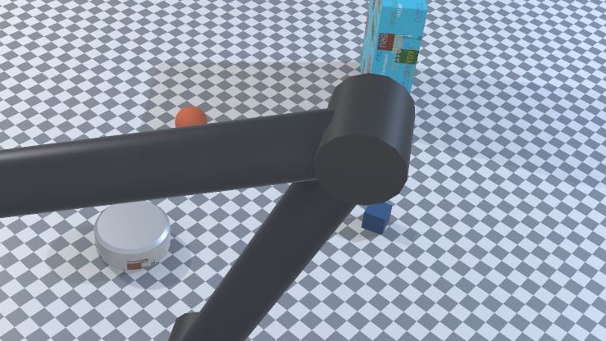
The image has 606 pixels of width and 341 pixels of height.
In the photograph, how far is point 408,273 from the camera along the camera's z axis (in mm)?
978

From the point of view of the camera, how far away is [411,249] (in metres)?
1.006

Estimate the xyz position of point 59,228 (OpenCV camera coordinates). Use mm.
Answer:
(-287, 68, 986)

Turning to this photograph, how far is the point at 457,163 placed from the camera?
112.9cm

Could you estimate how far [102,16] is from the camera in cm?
131.7

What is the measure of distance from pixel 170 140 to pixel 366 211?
54.0 cm

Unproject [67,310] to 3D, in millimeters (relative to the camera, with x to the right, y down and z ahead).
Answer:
(-253, 150, 901)

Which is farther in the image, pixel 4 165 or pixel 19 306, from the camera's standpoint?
pixel 19 306

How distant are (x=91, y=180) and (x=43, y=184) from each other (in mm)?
29

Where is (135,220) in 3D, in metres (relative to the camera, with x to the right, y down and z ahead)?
(-0.192, 0.057, 0.957)

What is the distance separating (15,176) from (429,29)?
0.976 meters

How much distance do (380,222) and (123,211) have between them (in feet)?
0.998

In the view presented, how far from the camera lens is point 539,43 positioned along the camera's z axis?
4.476 ft

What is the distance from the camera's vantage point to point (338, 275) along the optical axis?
96.7 centimetres

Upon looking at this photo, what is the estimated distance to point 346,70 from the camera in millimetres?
1266

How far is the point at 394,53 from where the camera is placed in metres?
1.081

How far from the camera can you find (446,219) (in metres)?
1.049

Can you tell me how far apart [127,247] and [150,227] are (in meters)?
0.038

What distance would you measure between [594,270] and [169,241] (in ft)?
1.673
